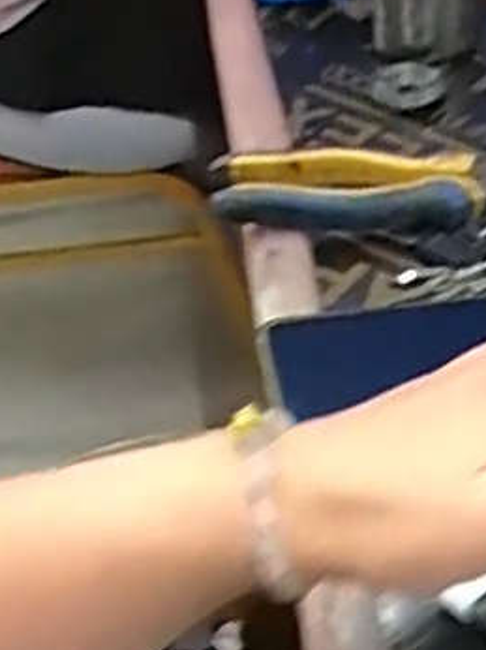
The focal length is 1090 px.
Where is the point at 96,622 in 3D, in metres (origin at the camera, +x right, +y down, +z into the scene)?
(-0.048, 0.097, 0.353)

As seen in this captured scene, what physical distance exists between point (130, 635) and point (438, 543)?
114 millimetres

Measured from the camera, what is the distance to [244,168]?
0.573 metres

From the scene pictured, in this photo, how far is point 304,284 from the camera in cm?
54.4

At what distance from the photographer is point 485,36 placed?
26.88 inches

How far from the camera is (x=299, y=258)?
1.815 ft

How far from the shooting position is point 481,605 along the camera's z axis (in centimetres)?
39.6

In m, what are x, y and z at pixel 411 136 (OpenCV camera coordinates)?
(0.098, -0.108, 0.638)

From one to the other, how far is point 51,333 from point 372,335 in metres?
1.161

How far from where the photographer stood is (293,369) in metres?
0.519

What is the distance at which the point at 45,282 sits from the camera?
1564 millimetres

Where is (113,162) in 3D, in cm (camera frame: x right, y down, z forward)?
(-13.0, -16.2, 114.0)

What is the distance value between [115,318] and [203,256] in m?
0.171

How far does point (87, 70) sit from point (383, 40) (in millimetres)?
560

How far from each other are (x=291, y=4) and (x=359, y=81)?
0.079m

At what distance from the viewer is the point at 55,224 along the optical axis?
64.83 inches

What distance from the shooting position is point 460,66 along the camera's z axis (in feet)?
2.188
